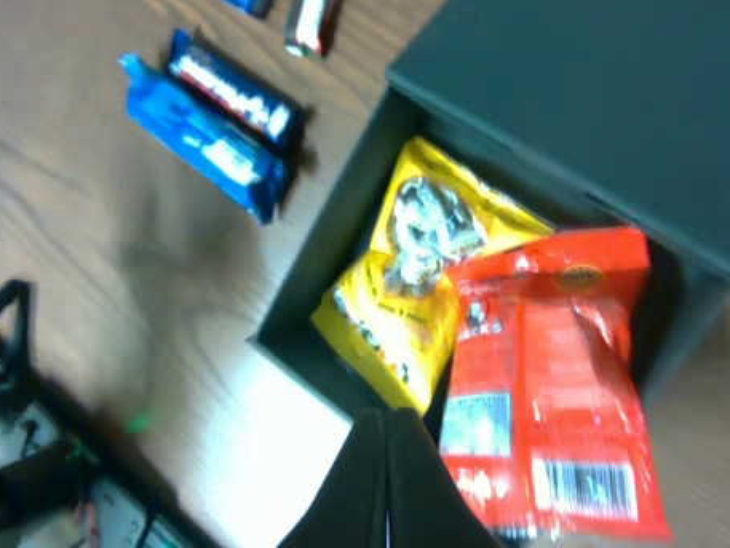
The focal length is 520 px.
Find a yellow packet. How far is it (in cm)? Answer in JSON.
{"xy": [451, 221], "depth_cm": 30.7}
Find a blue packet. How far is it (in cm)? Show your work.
Location: (195, 131)
Edge pixels: (181, 157), (215, 114)
Apparent size = √((215 - 181)² + (157 - 114)²) = 55 px
Real size ≈ 4.1 cm
Distance = focal length × real size / apparent size = 520 × 4.1 / 55 = 38.8 cm
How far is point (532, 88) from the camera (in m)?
0.268
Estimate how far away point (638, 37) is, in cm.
26.9
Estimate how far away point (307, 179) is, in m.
0.400
